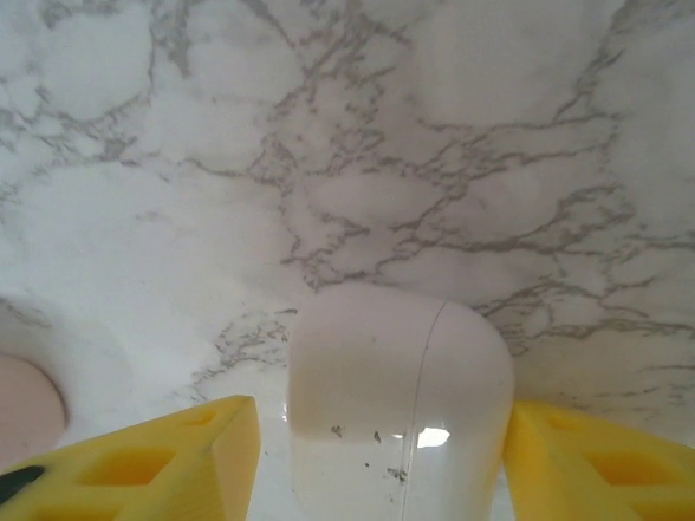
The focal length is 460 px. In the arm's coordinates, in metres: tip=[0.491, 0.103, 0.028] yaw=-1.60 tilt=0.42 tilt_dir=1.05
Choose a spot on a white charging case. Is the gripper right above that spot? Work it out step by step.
White charging case: at (403, 391)
Spot straight below the gripper: (385, 412)
Error right in the image ≈ 0.007 m
Error up in the image ≈ 0.011 m
Image right, in the arm's axes = (cos(yaw), sin(yaw)) = (cos(-1.60), sin(-1.60)) = (-0.029, -1.000)
Image up, in the arm's axes = (-sin(yaw), cos(yaw)) = (1.000, -0.029)
Move = error right * image right + error up * image up = 0.007 * (-0.029, -1.000) + 0.011 * (1.000, -0.029) = (0.011, -0.007) m
New position = tip + move = (0.491, 0.103) + (0.011, -0.007) = (0.502, 0.096) m
Length of the move = sqrt(0.011^2 + (-0.007)^2) = 0.013 m
Lined up (within 0.02 m)? 0.013 < 0.02, so yes
